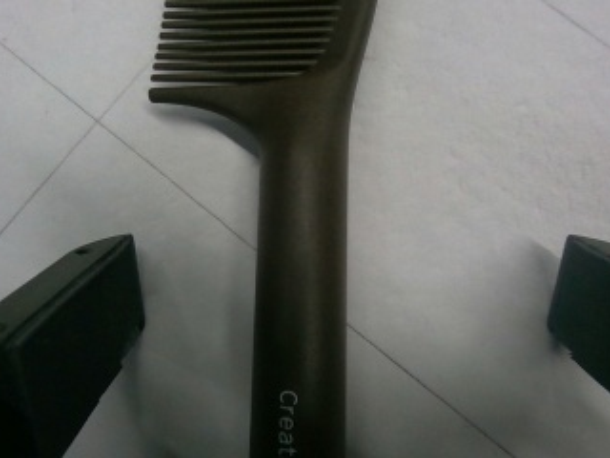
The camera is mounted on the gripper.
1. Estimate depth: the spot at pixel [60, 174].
The depth is 10.0cm.
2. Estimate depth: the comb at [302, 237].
The depth is 8.2cm.
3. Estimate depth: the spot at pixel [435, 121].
The depth is 10.1cm.
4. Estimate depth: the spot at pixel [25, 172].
The depth is 10.1cm.
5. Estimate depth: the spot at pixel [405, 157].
The depth is 10.0cm.
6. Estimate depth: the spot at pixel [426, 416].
The depth is 9.5cm.
